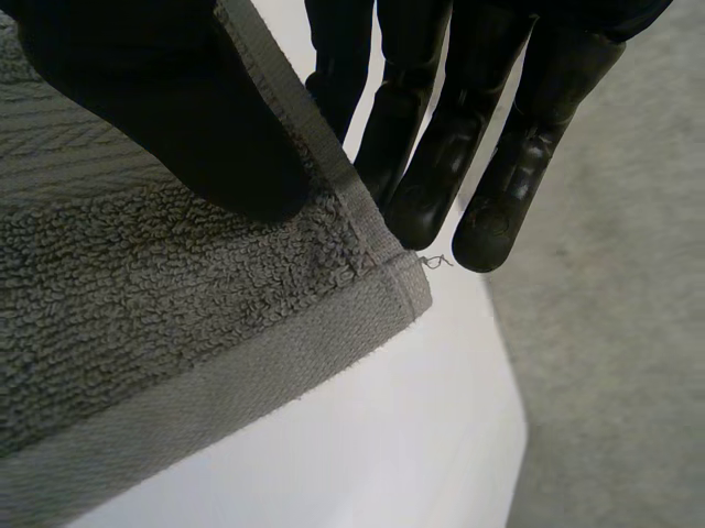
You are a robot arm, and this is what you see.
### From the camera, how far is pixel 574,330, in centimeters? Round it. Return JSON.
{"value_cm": 56}

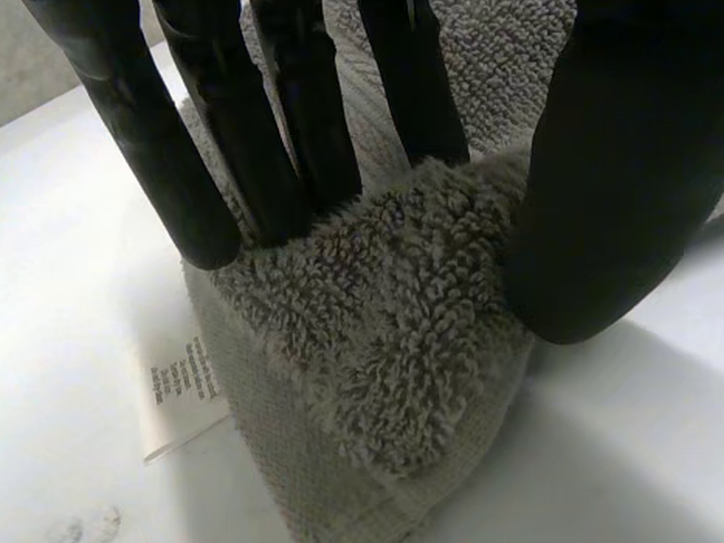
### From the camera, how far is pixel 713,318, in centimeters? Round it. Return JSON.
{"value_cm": 22}

